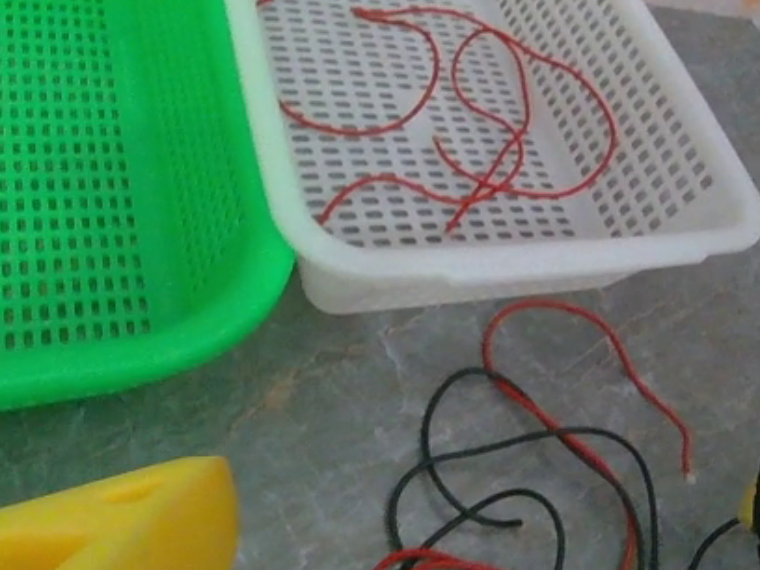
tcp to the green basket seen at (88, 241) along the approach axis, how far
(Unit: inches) 9.2 in forward.
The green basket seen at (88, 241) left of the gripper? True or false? true
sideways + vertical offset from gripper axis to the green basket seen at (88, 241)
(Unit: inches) 7.6 in left / 3.5 in down.
